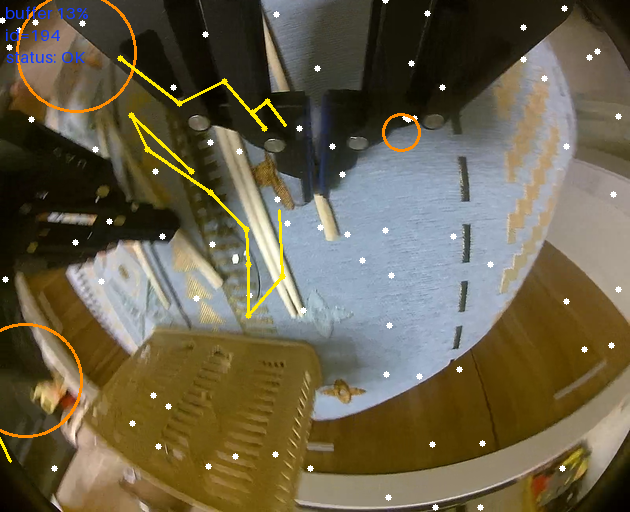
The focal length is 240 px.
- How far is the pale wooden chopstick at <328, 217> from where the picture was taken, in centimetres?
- 13.6 centimeters
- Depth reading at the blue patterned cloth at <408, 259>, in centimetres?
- 14.0 centimeters
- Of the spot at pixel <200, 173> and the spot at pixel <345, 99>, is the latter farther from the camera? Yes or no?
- no
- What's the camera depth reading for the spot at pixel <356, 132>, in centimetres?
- 7.8 centimeters
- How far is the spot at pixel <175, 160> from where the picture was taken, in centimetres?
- 13.6 centimeters
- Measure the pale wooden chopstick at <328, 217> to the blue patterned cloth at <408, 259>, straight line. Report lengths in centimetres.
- 5.5 centimeters
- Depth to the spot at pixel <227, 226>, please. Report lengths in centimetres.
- 15.0 centimeters
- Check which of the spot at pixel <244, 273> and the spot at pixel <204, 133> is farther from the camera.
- the spot at pixel <244, 273>
